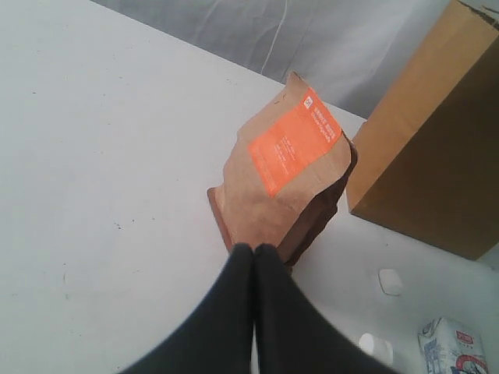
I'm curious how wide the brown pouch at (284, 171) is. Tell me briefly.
About 12.6 centimeters across.

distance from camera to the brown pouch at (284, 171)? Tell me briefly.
It's about 33.8 centimeters away.

